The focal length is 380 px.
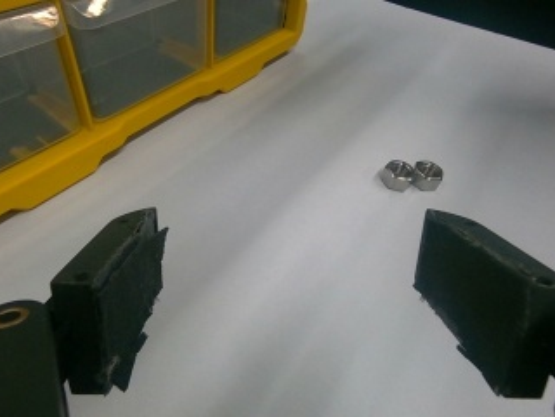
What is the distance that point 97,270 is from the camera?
6.6 centimetres

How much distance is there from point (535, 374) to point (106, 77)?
25.8cm

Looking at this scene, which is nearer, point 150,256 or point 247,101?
point 150,256

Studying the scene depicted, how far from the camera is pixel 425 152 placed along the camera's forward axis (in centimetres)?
32.2

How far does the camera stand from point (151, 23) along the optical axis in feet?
0.806

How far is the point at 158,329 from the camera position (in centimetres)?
19.1

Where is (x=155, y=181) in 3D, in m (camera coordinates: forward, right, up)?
(0.260, -0.086, 0.019)

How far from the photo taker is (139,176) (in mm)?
261

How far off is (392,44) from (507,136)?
184 millimetres

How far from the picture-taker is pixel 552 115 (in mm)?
387

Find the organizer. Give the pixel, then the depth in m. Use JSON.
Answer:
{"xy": [19, 185], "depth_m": 0.214}

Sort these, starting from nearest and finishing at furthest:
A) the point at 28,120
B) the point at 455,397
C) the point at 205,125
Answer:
1. the point at 455,397
2. the point at 28,120
3. the point at 205,125

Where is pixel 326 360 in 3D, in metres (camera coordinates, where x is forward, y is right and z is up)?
(0.192, 0.025, -0.077)

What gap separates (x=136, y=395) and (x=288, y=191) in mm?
158

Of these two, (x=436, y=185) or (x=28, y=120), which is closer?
(x=28, y=120)

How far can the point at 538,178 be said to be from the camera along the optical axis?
1.037ft

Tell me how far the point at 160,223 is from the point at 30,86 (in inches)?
4.18

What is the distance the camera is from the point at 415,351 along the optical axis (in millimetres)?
201
